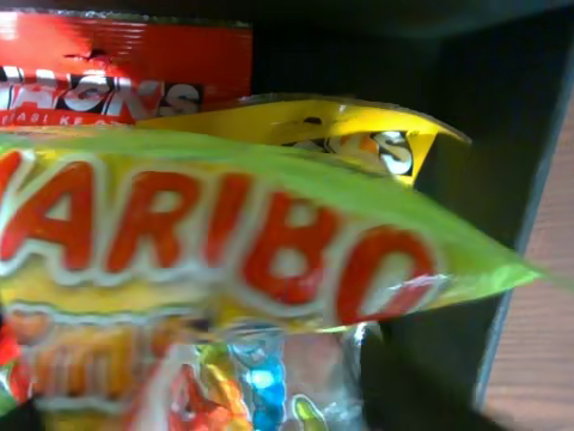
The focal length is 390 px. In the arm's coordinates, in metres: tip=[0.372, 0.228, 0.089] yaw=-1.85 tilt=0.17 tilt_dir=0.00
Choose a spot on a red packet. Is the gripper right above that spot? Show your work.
Red packet: at (59, 67)
Where the gripper would land: (252, 237)
Gap right in the picture ≈ -0.071 m
Gap up in the picture ≈ 0.073 m
Picture right, in the arm's axes = (cos(yaw), sin(yaw)) = (cos(-1.85), sin(-1.85)) = (-0.276, -0.961)
Picture up, in the arm's axes = (-sin(yaw), cos(yaw)) = (0.961, -0.276)
Move = gap right * picture right + gap up * picture up = -0.071 * (-0.276, -0.961) + 0.073 * (0.961, -0.276) = (0.090, 0.048) m
Target = tip + move = (0.372, 0.228) + (0.090, 0.048) = (0.462, 0.276) m
Distance to move = sqrt(0.090^2 + 0.048^2) = 0.102 m
Lined up (within 0.02 m)? 0.102 >= 0.02, so no
